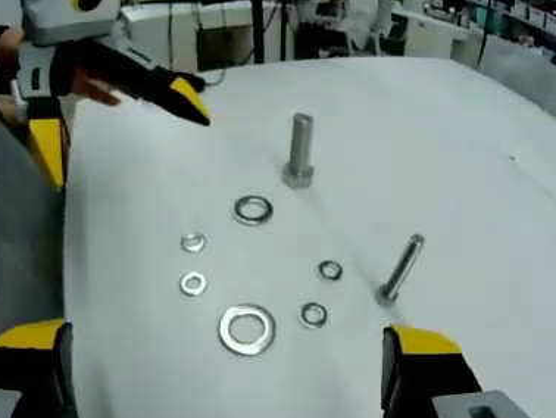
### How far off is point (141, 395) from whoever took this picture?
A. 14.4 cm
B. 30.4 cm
A

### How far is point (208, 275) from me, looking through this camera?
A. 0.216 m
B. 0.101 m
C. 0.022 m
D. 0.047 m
A

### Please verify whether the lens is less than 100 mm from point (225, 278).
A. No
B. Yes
A

